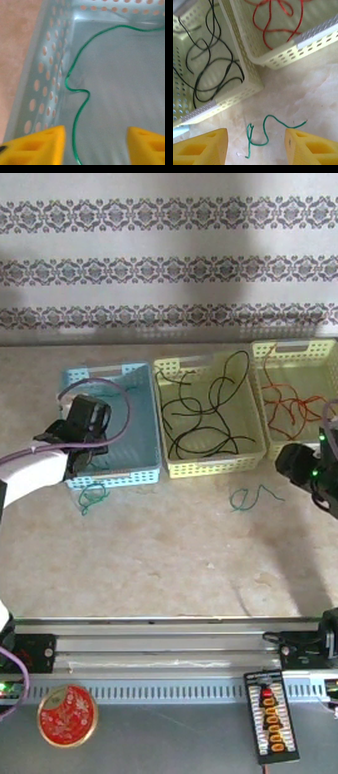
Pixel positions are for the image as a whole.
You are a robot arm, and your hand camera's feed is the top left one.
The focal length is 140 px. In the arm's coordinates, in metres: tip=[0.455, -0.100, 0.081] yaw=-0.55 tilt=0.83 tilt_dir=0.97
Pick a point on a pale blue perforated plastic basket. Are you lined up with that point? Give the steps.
Pale blue perforated plastic basket: pixel (43, 72)
Where the gripper would land if it went straight down: (92, 134)
Offset right in the image ≈ -0.043 m
Offset up in the image ≈ 0.045 m
Image right, in the arm's axes = (cos(yaw), sin(yaw)) = (cos(-0.55), sin(-0.55)) = (0.853, -0.523)
Image up, in the arm's axes = (-sin(yaw), cos(yaw)) = (0.523, 0.853)
Move = offset right × image right + offset up × image up = -0.043 × (0.853, -0.523) + 0.045 × (0.523, 0.853) = (-0.013, 0.061) m
Goal = tip + move = (0.455, -0.100) + (-0.013, 0.061) = (0.442, -0.039) m
Length of the move = √((-0.013)² + 0.061²) = 0.062 m
Lined up (within 0.02 m)? 0.062 ≥ 0.02, so no
